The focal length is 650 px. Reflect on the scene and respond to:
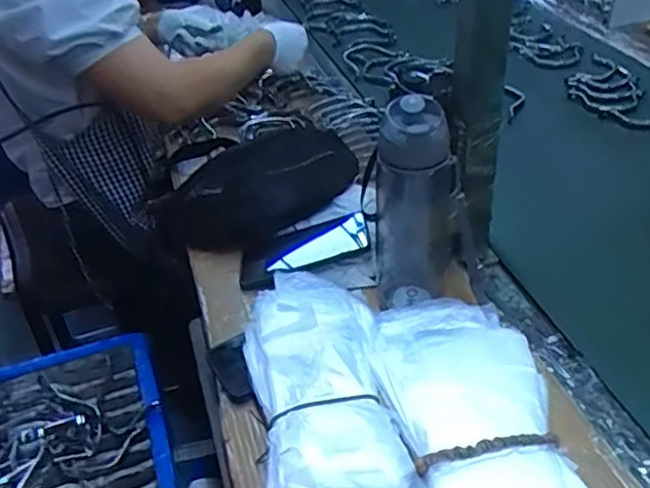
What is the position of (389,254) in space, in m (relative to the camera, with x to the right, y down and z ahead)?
(0.074, 0.012, 0.746)

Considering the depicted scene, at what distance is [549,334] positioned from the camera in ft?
2.184

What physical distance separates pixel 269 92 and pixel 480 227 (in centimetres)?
58.3

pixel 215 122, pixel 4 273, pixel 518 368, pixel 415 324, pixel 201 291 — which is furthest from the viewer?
pixel 4 273

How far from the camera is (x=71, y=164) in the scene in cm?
107.9

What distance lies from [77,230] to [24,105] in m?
0.237

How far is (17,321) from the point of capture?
1989 millimetres

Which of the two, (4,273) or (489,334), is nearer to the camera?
(489,334)

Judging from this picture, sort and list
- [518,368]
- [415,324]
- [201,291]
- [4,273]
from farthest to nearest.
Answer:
[4,273]
[201,291]
[415,324]
[518,368]

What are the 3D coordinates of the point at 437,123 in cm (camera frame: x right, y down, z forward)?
(9.8, -10.6, 56.7)

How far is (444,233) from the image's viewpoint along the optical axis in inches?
28.08

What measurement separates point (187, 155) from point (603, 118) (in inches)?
25.57

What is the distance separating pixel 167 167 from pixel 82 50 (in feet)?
0.811

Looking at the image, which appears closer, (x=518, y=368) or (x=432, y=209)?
(x=518, y=368)

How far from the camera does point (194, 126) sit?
1090 millimetres

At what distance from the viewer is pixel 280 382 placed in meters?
0.610

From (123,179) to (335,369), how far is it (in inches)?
25.47

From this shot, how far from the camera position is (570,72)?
1.088m

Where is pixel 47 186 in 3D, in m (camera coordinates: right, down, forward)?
(-0.484, -0.101, 1.130)

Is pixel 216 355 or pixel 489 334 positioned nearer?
pixel 489 334

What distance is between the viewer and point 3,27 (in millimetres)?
894

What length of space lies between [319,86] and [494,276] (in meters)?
0.561

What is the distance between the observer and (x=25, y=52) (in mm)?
928
